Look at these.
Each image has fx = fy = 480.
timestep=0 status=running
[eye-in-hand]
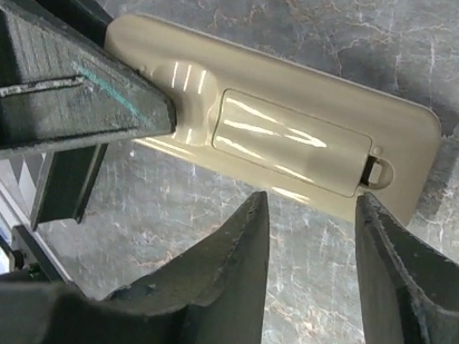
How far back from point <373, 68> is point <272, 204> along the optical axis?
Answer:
6.0 centimeters.
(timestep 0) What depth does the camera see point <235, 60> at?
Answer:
17.2 centimeters.
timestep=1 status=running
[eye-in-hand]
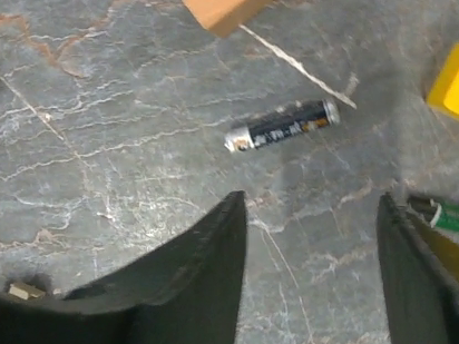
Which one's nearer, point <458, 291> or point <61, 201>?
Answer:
Point <458, 291>.
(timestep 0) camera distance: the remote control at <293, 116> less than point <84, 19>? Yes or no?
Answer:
Yes.
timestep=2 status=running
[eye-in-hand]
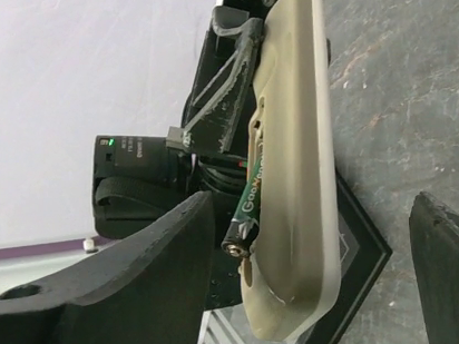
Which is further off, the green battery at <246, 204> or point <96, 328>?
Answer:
The green battery at <246, 204>.
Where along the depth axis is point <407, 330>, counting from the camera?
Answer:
40.4 centimeters.
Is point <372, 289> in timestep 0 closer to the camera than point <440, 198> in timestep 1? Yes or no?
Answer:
Yes.
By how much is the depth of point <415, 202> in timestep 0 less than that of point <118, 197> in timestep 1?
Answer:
3.3 centimeters.
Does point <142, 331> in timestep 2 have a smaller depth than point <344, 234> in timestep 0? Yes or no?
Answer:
Yes.
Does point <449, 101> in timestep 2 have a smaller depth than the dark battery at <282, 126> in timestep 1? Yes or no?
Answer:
No.
